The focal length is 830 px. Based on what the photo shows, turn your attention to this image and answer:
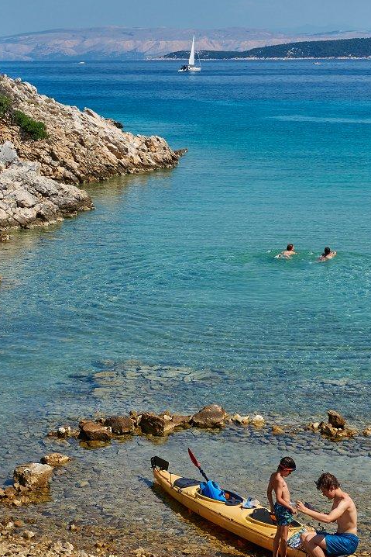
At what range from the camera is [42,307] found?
91.1ft

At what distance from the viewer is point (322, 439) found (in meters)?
18.8

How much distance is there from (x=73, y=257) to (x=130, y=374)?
1288 centimetres

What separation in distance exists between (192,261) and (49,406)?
14040 mm

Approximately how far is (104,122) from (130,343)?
3913 centimetres

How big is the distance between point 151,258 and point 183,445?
1581cm

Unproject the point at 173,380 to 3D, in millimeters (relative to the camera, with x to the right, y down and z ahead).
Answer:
(-310, 2714, 22023)

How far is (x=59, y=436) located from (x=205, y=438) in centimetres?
337

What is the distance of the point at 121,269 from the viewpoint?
32.2m

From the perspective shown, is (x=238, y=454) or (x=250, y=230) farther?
(x=250, y=230)

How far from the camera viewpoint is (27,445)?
61.0 ft

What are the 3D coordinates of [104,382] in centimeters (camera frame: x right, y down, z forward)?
(-214, 275, 2196)

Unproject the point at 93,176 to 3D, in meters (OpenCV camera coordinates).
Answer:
(-5.93, -6.55, 53.21)

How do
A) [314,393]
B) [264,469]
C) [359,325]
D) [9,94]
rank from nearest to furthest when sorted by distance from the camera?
[264,469]
[314,393]
[359,325]
[9,94]

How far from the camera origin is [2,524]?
15.2 meters

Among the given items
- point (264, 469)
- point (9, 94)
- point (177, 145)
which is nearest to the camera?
point (264, 469)

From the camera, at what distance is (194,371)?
73.8 ft

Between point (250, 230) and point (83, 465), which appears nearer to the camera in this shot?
point (83, 465)

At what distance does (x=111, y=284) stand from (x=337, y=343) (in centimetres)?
947

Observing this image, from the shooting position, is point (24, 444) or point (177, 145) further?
point (177, 145)

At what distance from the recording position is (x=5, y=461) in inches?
705

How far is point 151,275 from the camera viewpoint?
31385mm

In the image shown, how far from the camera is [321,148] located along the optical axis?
224 feet
